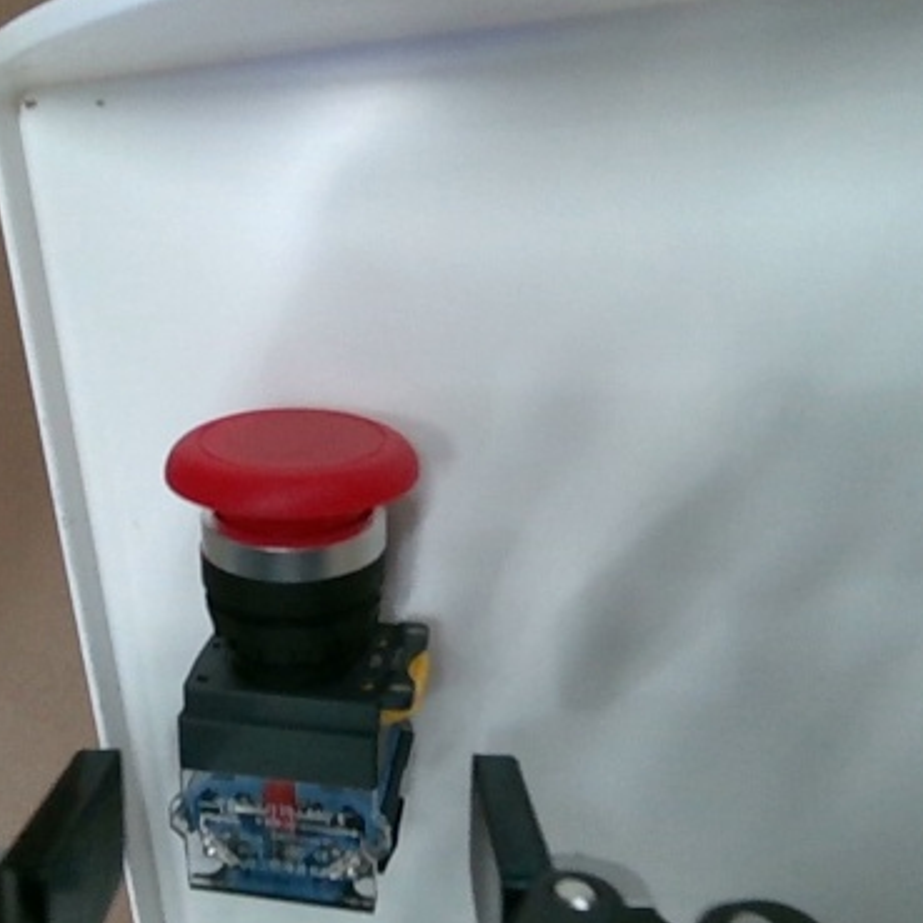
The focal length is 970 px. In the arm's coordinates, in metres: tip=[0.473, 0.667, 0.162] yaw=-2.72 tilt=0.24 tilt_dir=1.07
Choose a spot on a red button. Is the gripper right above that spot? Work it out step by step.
Red button: at (291, 614)
Going straight down, the gripper lands at: (328, 743)
Error right in the picture ≈ -0.007 m
Error up in the picture ≈ 0.025 m
Picture right, in the arm's axes = (cos(yaw), sin(yaw)) = (cos(-2.72), sin(-2.72)) = (-0.912, -0.409)
Picture up, in the arm's axes = (-sin(yaw), cos(yaw)) = (0.409, -0.912)
Move = error right * picture right + error up * picture up = -0.007 * (-0.912, -0.409) + 0.025 * (0.409, -0.912) = (0.017, -0.020) m
Target = tip + move = (0.473, 0.667) + (0.017, -0.020) = (0.490, 0.647) m
Length of the move = sqrt(0.017^2 + (-0.020)^2) = 0.026 m
Lined up (within 0.02 m)? 0.026 >= 0.02, so no
